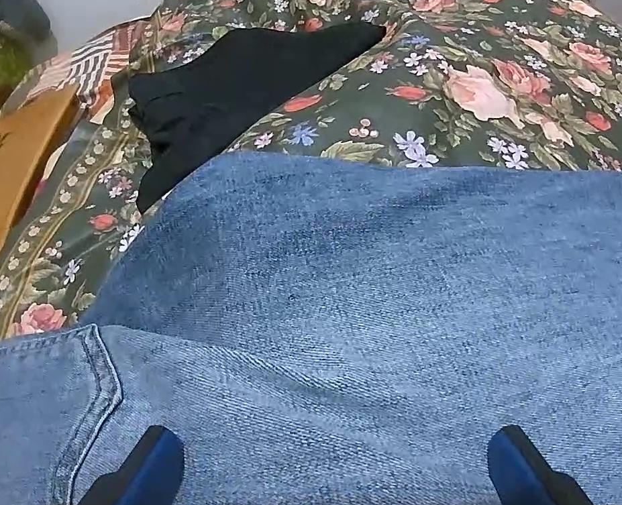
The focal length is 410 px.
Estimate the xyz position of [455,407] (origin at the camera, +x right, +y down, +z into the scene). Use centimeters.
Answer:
(3.9, 4.1, 10.0)

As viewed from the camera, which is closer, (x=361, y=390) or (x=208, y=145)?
(x=361, y=390)

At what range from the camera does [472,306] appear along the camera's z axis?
0.396 ft

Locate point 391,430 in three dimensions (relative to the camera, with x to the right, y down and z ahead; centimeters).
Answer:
(2.1, 4.6, 9.8)

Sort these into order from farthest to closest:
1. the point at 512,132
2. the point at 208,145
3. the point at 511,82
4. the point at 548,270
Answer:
the point at 208,145
the point at 511,82
the point at 512,132
the point at 548,270

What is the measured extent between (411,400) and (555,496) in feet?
0.159

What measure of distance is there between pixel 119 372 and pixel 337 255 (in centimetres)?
8.7

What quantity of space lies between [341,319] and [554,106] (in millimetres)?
278

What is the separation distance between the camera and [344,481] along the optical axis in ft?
0.291

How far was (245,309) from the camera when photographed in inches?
5.20

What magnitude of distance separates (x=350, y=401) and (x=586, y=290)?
9.2 centimetres

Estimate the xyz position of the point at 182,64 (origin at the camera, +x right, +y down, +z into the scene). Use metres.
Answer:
(-0.166, -0.248, 0.477)

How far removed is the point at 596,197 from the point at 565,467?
0.120 meters

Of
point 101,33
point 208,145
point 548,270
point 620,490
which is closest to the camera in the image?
point 620,490

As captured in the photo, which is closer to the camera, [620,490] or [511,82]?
[620,490]

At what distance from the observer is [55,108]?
559 millimetres

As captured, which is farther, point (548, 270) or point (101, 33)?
point (101, 33)

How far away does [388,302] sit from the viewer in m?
0.126

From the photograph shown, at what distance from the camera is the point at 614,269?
0.125 m

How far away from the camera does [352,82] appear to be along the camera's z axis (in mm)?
274

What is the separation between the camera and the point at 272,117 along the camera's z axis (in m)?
0.277

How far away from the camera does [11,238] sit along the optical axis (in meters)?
0.288

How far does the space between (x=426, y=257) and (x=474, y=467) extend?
71 millimetres
